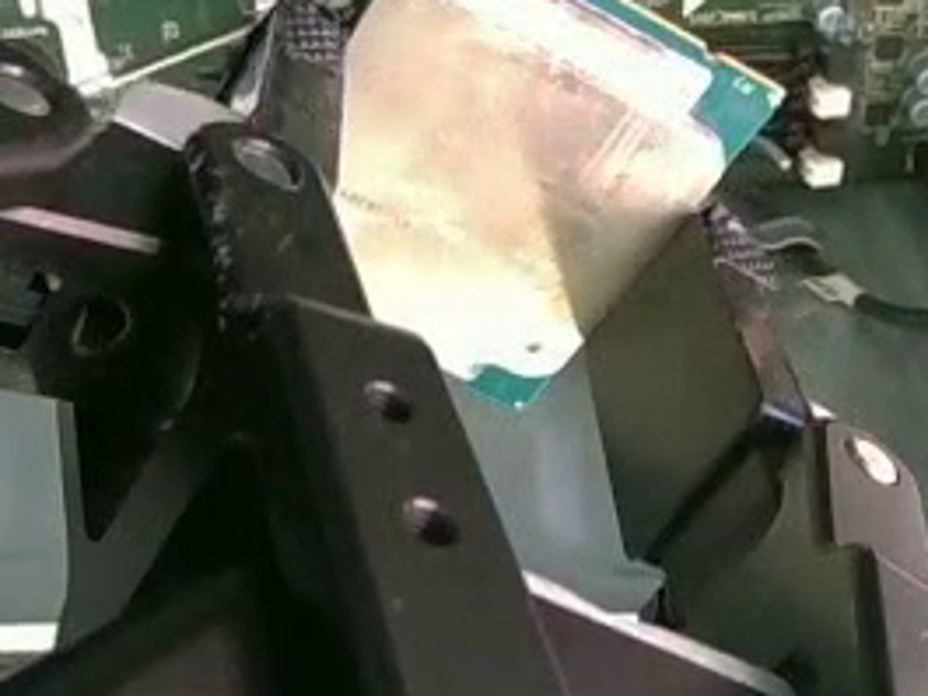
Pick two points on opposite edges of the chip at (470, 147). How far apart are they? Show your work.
True size ≈ 3.9 cm
Edges: (340, 73), (651, 249)
Size in pixels = √((651 − 340)² + (249 − 73)²) = 357 px
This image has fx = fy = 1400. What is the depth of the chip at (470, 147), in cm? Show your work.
Depth = focal length × true size ÷ size in pixels = 1400 × 3.9 ÷ 357 = 15.3 cm
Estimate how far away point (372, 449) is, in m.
0.08
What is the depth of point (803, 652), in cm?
9.7
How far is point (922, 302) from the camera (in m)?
0.33
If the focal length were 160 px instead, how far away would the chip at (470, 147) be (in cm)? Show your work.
Depth = focal length × true size ÷ size in pixels = 160 × 3.9 ÷ 357 = 1.7 cm
